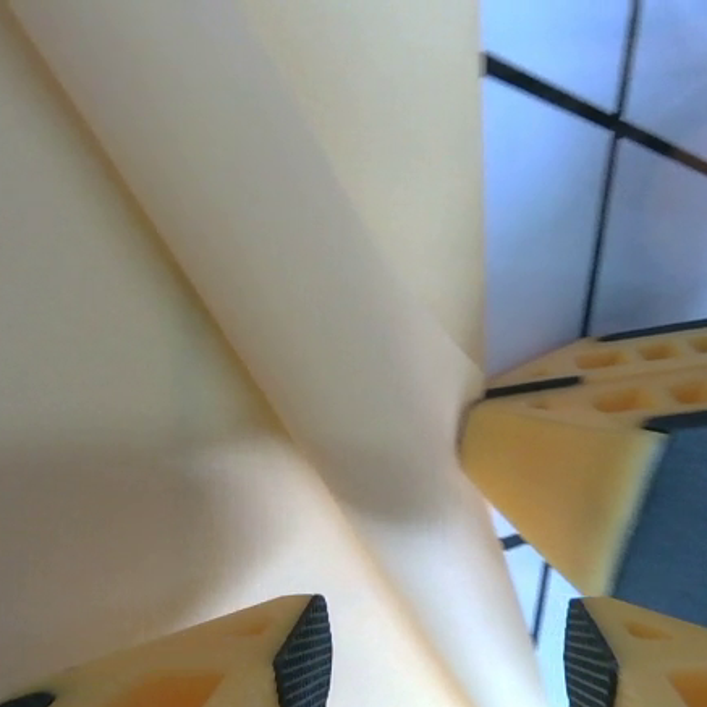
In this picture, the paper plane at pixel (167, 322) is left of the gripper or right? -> Left
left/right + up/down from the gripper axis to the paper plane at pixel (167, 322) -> 1.5 in left and 1.7 in up
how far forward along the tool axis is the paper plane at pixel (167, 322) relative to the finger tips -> Approx. 0.5 in
